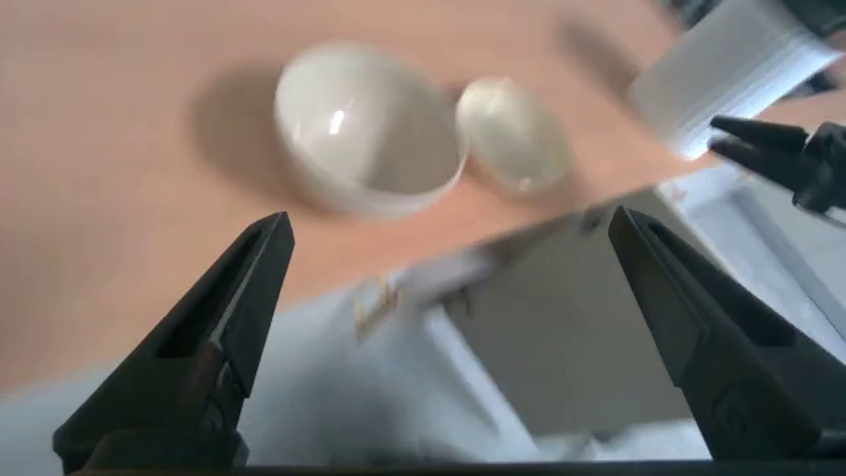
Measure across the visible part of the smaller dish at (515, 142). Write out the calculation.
Actual size ≈ 13.7 cm
Opposite edges: (486, 78), (538, 190)
Size in the image = √((538 - 486)² + (190 - 78)²) = 123 px
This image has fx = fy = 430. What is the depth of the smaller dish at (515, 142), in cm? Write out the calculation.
Distance from the camera = focal length × actual size / size in the image = 430 × 13.7 / 123 = 47.9 cm
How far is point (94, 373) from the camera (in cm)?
24.1
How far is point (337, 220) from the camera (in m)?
0.348
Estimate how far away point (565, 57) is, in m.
0.631
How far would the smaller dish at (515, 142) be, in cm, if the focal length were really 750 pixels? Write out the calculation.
Distance from the camera = focal length × actual size / size in the image = 750 × 13.7 / 123 = 83.5 cm
